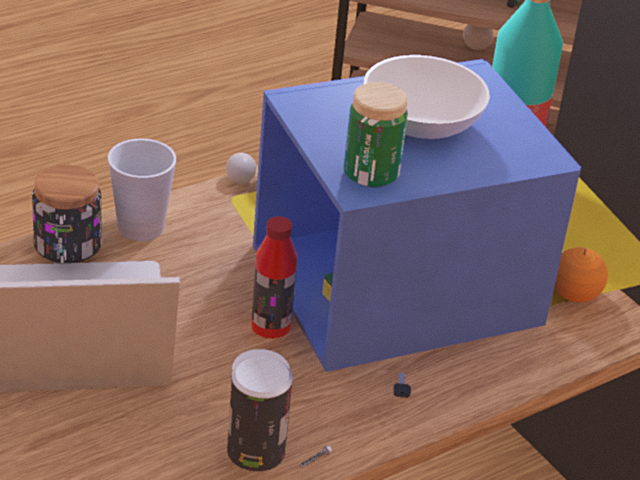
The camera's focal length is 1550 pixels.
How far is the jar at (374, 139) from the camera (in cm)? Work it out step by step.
Actual size ≈ 11.8 cm
Edges: (368, 186), (382, 82)
Size in pixels = √((382 − 368)² + (186 − 82)²) = 105 px
Distance = focal length × actual size / size in pixels = 1550 × 11.8 / 105 = 174.2 cm
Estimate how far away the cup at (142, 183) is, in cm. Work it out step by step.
Actual size ≈ 13.2 cm
Edges: (142, 139), (142, 240)
Size in pixels = 240 − 139 = 101 px
Distance = focal length × actual size / size in pixels = 1550 × 13.2 / 101 = 202.6 cm
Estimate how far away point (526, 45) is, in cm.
204.9
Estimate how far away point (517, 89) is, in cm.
208.4
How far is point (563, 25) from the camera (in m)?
2.977
